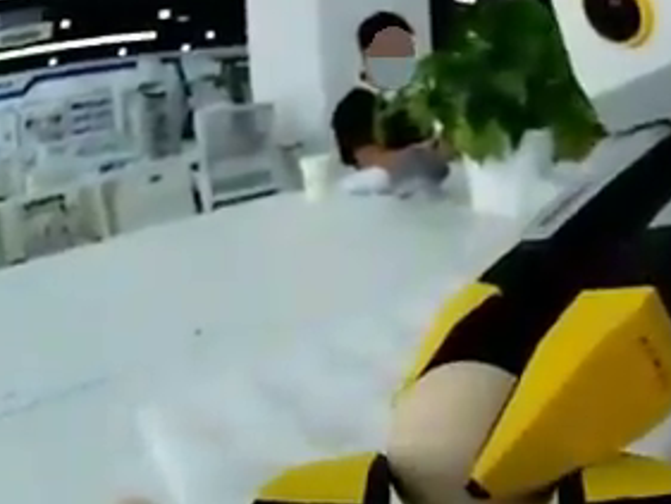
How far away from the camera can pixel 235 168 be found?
292.3 centimetres

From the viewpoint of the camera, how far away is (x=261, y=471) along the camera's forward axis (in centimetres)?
23.1

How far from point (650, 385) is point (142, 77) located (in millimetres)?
6901

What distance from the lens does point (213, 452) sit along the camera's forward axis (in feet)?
0.812

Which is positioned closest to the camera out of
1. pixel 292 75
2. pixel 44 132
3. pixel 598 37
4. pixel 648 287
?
pixel 648 287

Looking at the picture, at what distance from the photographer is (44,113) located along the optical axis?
5.645m

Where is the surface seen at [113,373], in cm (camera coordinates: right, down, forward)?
(-20.3, 10.8, 41.5)

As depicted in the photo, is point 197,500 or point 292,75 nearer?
point 197,500

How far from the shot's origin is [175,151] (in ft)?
10.913

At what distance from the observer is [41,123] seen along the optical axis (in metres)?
5.655

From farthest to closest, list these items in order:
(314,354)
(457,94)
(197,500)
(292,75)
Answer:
(292,75) > (457,94) > (314,354) > (197,500)

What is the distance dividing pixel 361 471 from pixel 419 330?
0.258 m

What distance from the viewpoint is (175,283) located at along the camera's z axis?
2.096ft

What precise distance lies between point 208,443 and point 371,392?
9.8 centimetres

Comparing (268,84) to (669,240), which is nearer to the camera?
(669,240)

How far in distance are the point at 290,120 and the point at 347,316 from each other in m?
3.254

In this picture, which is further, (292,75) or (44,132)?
(44,132)

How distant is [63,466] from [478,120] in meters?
0.629

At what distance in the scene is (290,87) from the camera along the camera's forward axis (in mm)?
3479

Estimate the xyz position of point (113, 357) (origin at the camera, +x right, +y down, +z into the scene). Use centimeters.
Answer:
(-21.8, 10.0, 44.9)

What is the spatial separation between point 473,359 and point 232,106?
302.5cm

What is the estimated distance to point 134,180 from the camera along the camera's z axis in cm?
260.6

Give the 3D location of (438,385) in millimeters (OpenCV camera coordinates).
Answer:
(24, 32, 118)
